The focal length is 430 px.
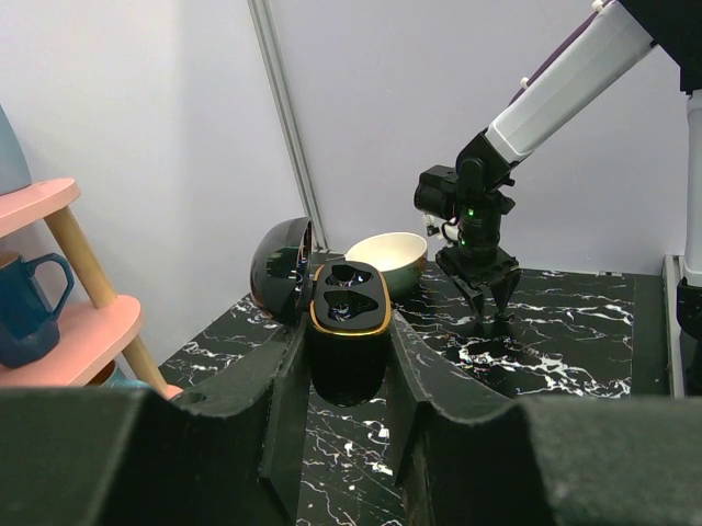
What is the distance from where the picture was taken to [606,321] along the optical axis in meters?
0.622

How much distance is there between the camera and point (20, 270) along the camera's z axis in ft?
1.466

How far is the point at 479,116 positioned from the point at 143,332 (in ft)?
2.309

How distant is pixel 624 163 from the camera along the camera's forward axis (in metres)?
0.696

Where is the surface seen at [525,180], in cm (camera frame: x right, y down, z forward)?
(32.0, -16.0, 78.6)

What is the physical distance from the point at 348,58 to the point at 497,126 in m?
0.463

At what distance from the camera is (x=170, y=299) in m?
0.764

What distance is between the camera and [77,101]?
598 millimetres

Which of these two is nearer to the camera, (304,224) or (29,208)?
(304,224)

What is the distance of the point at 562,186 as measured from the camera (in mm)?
761

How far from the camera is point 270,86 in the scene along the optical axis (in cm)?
92.2

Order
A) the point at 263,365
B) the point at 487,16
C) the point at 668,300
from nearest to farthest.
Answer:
the point at 263,365
the point at 668,300
the point at 487,16

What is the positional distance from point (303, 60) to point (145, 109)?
0.350 m

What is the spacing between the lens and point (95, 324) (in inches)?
20.40

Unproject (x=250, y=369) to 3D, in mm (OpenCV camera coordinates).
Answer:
(-22, 22, 90)

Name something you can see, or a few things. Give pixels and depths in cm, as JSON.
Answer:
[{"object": "black charging case", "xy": [349, 329], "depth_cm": 11.5}]

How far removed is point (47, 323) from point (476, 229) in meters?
0.526

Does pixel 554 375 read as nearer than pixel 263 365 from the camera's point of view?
No
